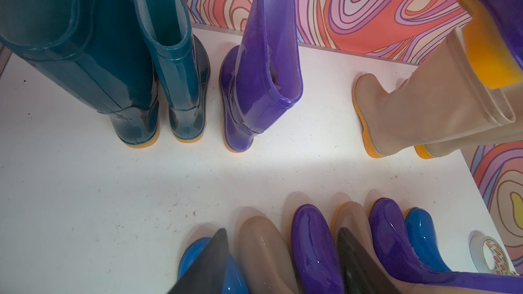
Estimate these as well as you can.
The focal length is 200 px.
fingertips to the purple boot at pixel <397, 255> along approach axis = 16.6 centimeters.
the beige boot at pixel <442, 106> forward separation from fingertips along the gripper's pointing direction = 26.3 centimeters.
lateral correction for the beige boot at pixel <442, 106> = Right.
the purple boot at pixel <397, 255> lateral side vs the fingertips = Right.
the purple boot at pixel <397, 255> height off gripper centerline, wrist view = Down by 27.8 centimeters.
